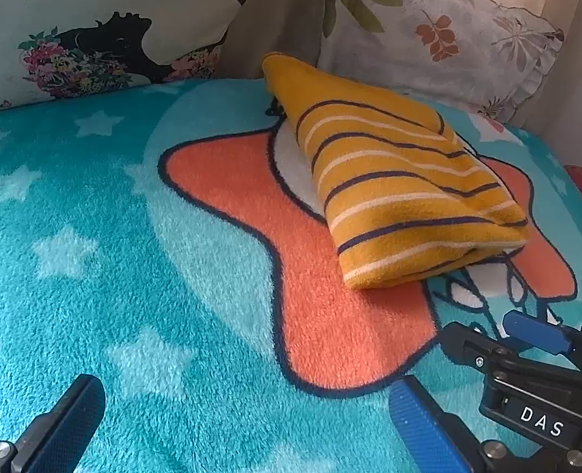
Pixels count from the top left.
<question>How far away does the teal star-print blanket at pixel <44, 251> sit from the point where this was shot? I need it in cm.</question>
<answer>about 21.9 cm</answer>
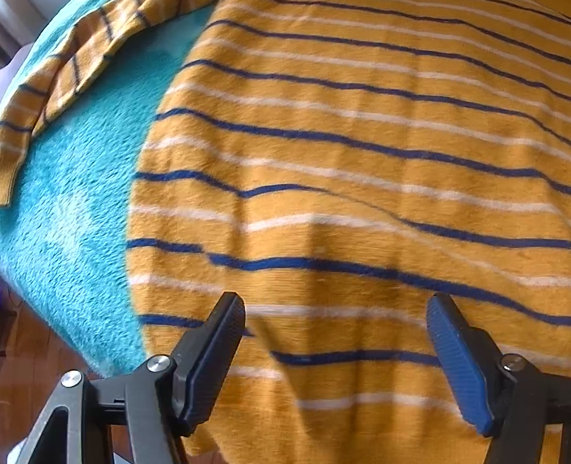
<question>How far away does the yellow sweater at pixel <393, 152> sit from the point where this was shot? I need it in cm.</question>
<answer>about 16.3 cm</answer>
